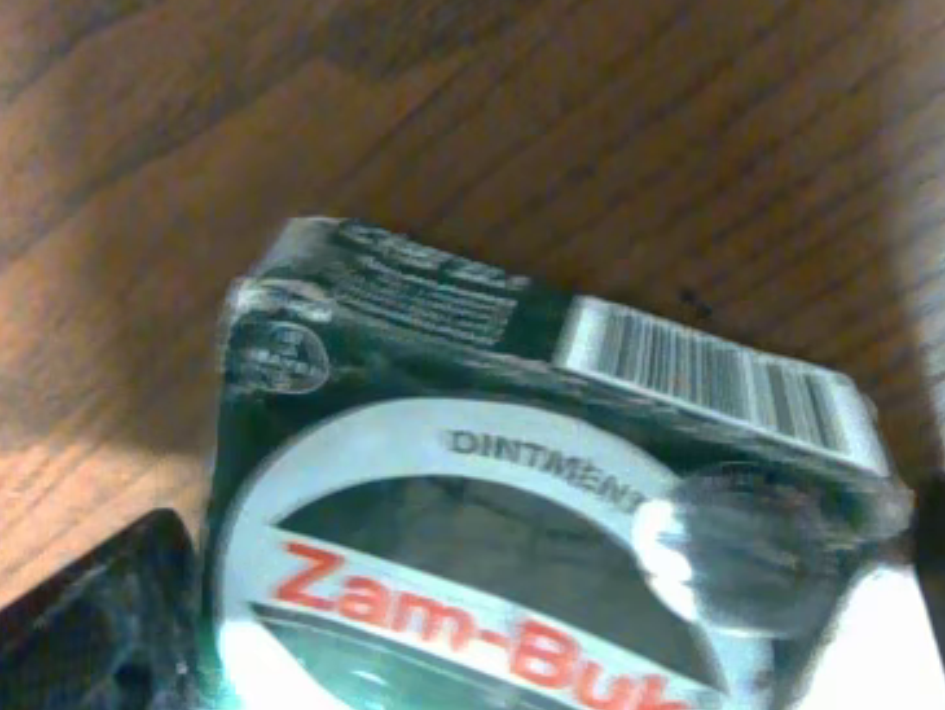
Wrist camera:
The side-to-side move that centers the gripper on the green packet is 2 millimeters to the right.
